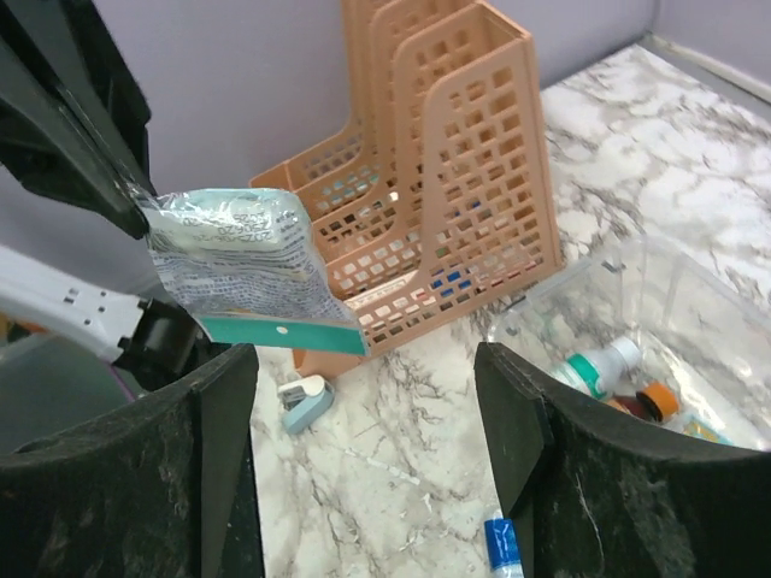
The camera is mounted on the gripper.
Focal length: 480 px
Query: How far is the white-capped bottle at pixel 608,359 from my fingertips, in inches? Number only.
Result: 13.2
